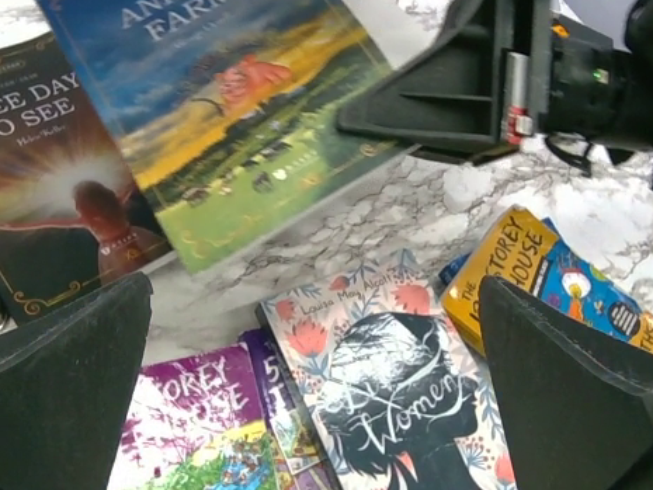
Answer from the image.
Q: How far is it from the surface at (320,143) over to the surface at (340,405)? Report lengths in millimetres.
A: 188 mm.
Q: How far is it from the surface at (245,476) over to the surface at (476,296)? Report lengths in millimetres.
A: 225 mm.
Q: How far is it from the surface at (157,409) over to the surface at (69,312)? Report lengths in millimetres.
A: 267 mm.
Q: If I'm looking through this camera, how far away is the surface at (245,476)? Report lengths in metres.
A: 0.352 m.
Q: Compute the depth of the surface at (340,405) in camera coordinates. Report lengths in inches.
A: 14.8 in.
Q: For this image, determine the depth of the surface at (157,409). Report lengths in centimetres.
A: 36.0 cm.
